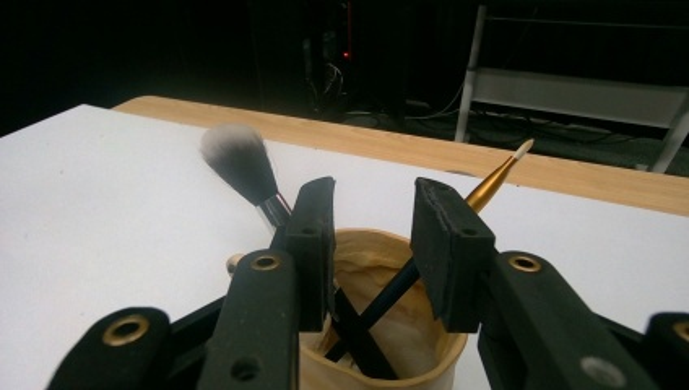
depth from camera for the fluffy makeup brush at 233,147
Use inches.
~5.2 in

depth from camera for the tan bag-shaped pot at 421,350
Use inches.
~7.1 in

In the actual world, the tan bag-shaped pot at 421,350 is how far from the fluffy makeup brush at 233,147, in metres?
~0.136 m

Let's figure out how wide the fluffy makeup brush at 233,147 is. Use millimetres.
~17 mm

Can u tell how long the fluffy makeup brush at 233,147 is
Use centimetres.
~3.8 cm

